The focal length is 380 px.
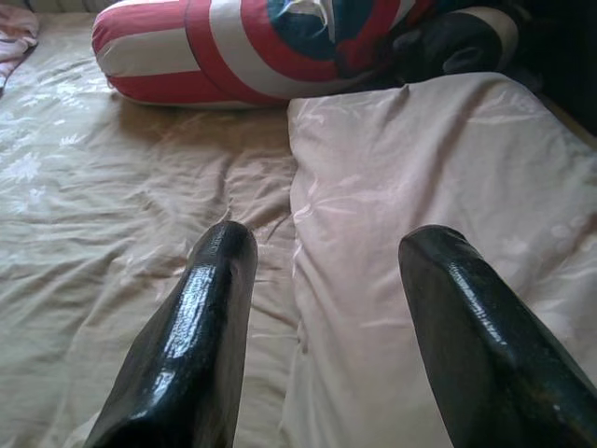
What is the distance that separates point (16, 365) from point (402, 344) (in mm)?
420

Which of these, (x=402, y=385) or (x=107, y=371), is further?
(x=107, y=371)

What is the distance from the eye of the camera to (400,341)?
0.292 meters

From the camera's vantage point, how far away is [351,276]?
1.147 feet

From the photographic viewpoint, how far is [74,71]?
99.2 centimetres

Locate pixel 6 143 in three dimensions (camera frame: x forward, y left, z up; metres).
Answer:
(0.753, 0.599, 0.161)

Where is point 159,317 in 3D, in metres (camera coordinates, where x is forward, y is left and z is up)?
(0.064, 0.024, -0.016)

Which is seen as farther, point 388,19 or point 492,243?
point 388,19

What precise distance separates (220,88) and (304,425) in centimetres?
61.0

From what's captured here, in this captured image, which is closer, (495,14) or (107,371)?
(107,371)

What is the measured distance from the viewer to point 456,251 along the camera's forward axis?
3.25 inches

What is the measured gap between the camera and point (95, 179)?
0.661m

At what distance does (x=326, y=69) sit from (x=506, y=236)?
470 mm

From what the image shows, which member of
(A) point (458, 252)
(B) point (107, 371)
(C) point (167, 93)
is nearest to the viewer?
(A) point (458, 252)

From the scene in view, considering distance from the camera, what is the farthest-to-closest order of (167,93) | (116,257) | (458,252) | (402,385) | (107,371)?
(167,93)
(116,257)
(107,371)
(402,385)
(458,252)

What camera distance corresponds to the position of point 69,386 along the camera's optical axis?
0.398 meters

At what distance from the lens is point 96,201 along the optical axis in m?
0.618

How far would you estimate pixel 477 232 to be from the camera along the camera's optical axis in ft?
1.210

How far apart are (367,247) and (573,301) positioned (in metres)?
0.172

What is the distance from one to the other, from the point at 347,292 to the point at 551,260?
181 millimetres

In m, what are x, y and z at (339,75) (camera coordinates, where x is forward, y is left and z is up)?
(0.708, -0.065, 0.277)

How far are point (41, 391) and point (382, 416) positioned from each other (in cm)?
36.1

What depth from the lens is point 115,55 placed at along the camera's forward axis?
2.395 ft
